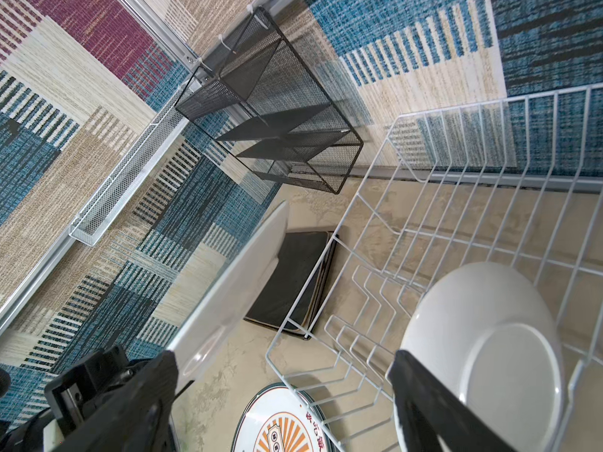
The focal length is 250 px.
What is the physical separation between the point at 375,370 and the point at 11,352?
825mm

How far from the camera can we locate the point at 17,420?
592 mm

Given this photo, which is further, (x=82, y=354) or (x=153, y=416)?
(x=82, y=354)

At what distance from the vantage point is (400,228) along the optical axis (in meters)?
0.487

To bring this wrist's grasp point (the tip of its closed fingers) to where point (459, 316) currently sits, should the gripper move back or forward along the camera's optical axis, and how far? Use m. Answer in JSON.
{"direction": "forward", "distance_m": 0.111}

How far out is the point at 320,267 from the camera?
0.506m

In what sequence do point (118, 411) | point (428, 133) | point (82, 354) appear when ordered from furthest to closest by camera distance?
point (82, 354)
point (428, 133)
point (118, 411)

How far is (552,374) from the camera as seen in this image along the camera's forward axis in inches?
9.29

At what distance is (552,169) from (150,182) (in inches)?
32.44

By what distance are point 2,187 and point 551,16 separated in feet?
3.063

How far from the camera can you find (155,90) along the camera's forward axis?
65.0 cm

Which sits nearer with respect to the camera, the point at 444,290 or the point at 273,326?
the point at 444,290

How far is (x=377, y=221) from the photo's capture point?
20.87 inches

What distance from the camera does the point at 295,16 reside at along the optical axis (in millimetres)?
414

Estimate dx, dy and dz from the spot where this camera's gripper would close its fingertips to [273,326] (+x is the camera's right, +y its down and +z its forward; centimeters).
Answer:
(-5.2, 14.0, 41.5)

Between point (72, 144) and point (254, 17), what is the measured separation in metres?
0.520

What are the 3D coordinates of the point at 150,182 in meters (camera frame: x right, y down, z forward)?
(-0.422, -0.115, 0.681)

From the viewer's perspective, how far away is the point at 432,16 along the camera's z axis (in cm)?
31.9

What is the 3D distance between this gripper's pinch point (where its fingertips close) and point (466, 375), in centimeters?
17.9

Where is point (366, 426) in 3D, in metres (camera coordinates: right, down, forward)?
(0.088, 0.261, 0.363)

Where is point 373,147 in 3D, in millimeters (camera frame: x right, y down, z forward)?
(159, -165, 583)

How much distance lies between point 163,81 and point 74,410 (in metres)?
0.714

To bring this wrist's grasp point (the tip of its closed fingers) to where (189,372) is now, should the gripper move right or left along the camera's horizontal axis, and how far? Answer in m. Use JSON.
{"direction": "left", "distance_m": 0.089}

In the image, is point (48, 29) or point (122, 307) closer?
point (48, 29)

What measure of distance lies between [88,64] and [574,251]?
3.074 ft

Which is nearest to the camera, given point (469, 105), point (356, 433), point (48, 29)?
point (356, 433)

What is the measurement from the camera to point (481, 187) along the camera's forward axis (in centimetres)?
43.4
